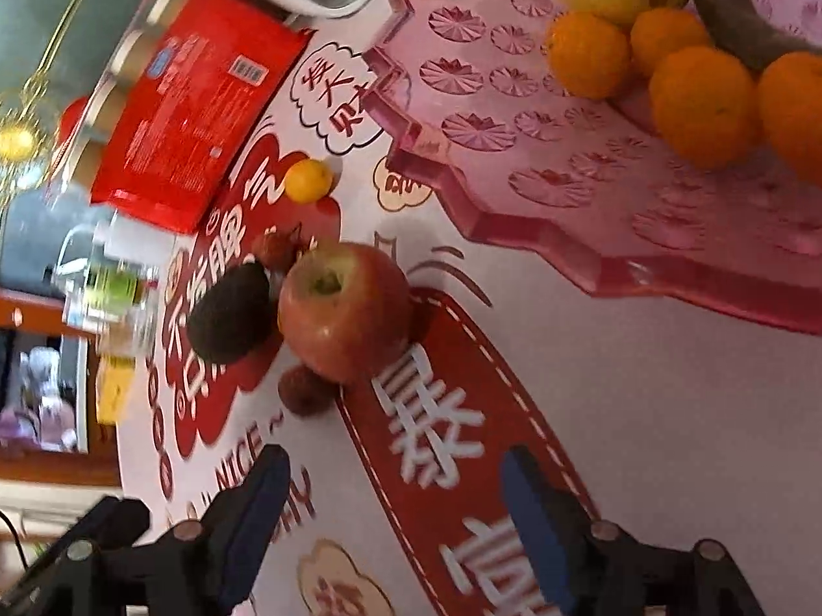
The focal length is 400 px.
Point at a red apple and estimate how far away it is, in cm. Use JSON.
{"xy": [345, 302], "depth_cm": 16.2}
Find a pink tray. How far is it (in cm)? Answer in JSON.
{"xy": [528, 165], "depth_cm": 12.1}
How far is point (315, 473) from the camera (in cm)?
23.2
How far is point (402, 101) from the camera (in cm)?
13.7
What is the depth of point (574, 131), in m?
0.134
